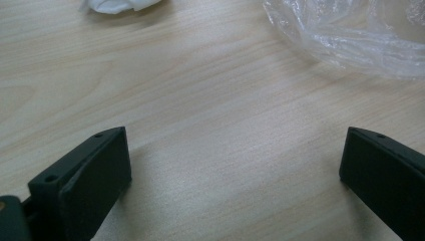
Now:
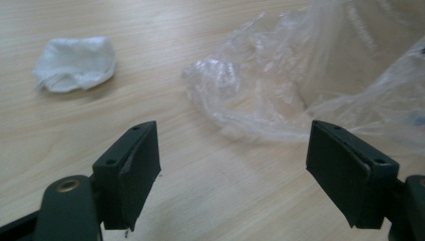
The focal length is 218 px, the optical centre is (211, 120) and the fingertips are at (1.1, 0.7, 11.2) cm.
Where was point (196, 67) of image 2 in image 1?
out of view
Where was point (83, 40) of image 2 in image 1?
out of view
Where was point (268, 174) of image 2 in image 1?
[389, 128]
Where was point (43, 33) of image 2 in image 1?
out of view
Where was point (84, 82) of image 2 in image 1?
[136, 1]
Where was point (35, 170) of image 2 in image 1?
[83, 104]
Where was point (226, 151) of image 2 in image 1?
[323, 94]
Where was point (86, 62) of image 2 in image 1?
out of view
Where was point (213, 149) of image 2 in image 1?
[304, 90]
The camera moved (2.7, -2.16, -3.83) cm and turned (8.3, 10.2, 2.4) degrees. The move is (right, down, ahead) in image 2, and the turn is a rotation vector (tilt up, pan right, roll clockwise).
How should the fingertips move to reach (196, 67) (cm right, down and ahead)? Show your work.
In image 1: out of view, so can't triangulate
Estimated depth ≈ 21.0 cm
Right of the camera = (x - centre x) * depth / focal length = (196 - 211) * 21.0 / 218 = -1.4 cm
Down from the camera = (y - centre y) * depth / focal length = (67 - 120) * 21.0 / 218 = -5.1 cm
From the fingertips = (right, down, depth) - fingertips = (-1.4, -5.1, 21.0) - (1.1, 0.7, 11.2) = (-2.5, -5.8, 9.8) cm
If I closed now, would that point be between the fingertips? no
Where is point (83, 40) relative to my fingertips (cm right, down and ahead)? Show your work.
In image 1: out of view, so can't triangulate
Estimated depth ≈ 16.1 cm
Right of the camera = (x - centre x) * depth / focal length = (83 - 211) * 16.1 / 218 = -9.5 cm
Down from the camera = (y - centre y) * depth / focal length = (40 - 120) * 16.1 / 218 = -5.9 cm
From the fingertips = (right, down, depth) - fingertips = (-9.5, -5.9, 16.1) - (1.1, 0.7, 11.2) = (-10.6, -6.6, 4.9) cm
If I closed now, would that point be between the fingertips? no
